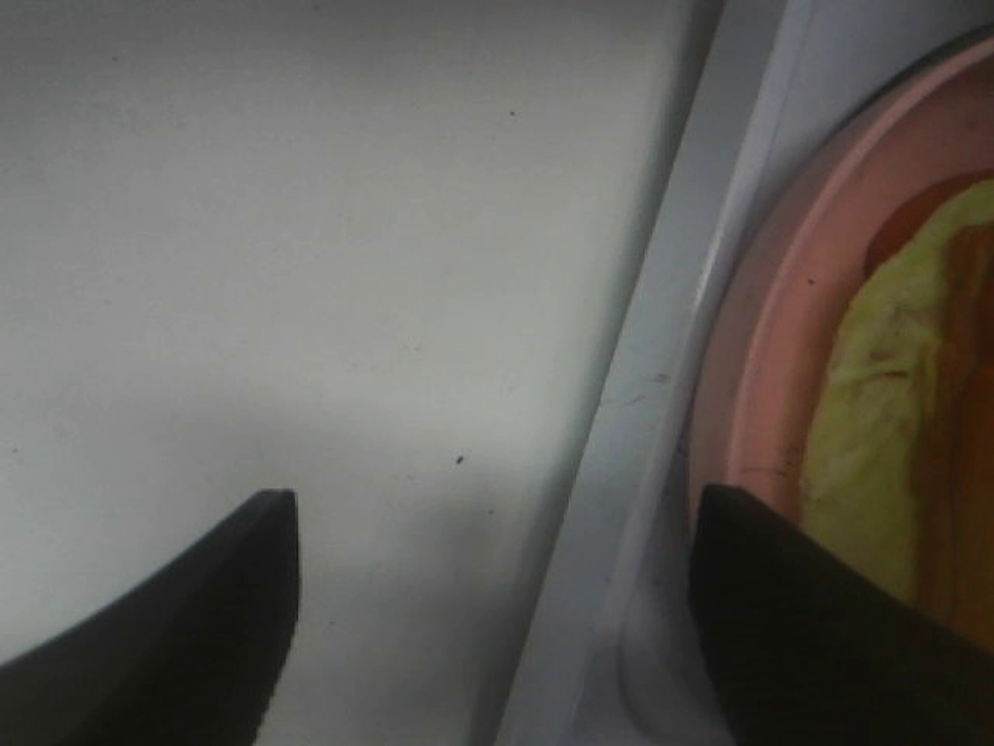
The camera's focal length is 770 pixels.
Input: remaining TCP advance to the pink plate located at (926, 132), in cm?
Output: About 10.8 centimeters, forward only.
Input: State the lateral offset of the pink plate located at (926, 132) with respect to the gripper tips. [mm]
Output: 115 millimeters to the right, approximately.
